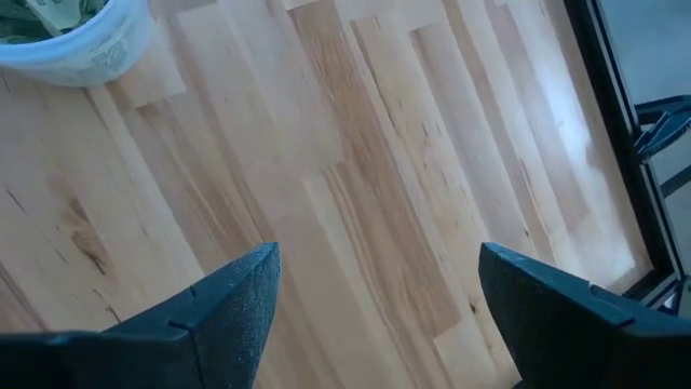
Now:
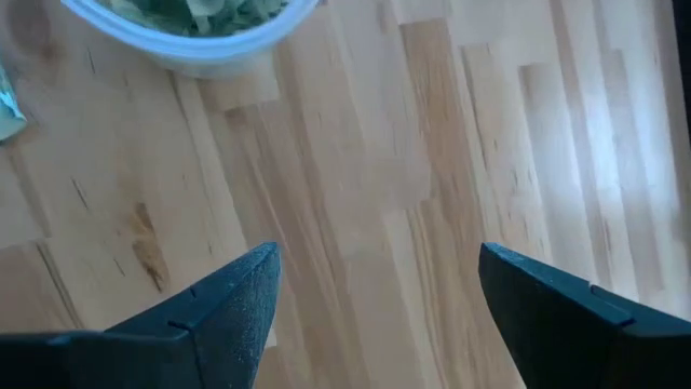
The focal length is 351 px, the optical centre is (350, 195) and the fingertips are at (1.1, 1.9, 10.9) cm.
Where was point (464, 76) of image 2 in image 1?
[358, 46]
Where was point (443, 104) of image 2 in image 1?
[342, 74]
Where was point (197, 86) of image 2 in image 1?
[107, 90]
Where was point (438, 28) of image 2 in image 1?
[326, 7]
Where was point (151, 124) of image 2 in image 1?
[71, 129]
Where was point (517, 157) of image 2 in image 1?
[423, 113]
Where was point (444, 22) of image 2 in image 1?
[331, 1]
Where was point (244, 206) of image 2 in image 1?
[169, 189]
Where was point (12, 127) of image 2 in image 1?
out of view
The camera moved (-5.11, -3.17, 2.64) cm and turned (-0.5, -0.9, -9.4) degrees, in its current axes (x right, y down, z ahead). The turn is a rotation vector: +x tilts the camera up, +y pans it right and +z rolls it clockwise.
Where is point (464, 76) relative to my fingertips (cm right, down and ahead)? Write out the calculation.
In image 1: (358, 46)
Lens distortion: small
Without the rotation = (358, 46) rotated by (0.5, 0.9, 9.4) degrees = (388, 46)
Shift in x = 388 - 464 = -76 px
Pixels from centre = 388 - 350 = 38 px
Depth = (focal length × move right - pixels from centre × move ahead) / shift = (351 × (-5.11) - 38 × 2.64) / (-76) = (-1793.61 - 100.32) / (-76) = -1893.93 / (-76) = 24.9 cm
Right of the camera = (x - centre x) × depth / focal length = (464 - 350) × 24.9 / 351 = 8.1 cm
Down from the camera = (y - centre y) × depth / focal length = (76 - 195) × 24.9 / 351 = -8.4 cm
From the fingertips = (right, down, depth) - fingertips = (8.1, -8.4, 24.9) - (1.1, 1.9, 10.9) = (7.0, -10.3, 14.0) cm
If I closed now, would that point be between the fingertips? no
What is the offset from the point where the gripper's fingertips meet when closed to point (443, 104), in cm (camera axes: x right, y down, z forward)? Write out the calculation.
In image 1: (342, 74)
Lens distortion: small
Without the rotation = (342, 74) rotated by (0.5, 0.9, 9.4) degrees = (368, 71)
Shift in x = 368 - 443 = -75 px
Pixels from centre = 368 - 350 = 18 px
Depth = (focal length × move right - pixels from centre × move ahead) / shift = (351 × (-5.11) - 18 × 2.64) / (-75) = (-1793.61 - 47.52) / (-75) = -1841.13 / (-75) = 24.5 cm
Right of the camera = (x - centre x) × depth / focal length = (443 - 350) × 24.5 / 351 = 6.5 cm
Down from the camera = (y - centre y) × depth / focal length = (104 - 195) × 24.5 / 351 = -6.4 cm
From the fingertips = (right, down, depth) - fingertips = (6.5, -6.4, 24.5) - (1.1, 1.9, 10.9) = (5.4, -8.3, 13.6) cm
If I closed now, would that point be between the fingertips? no
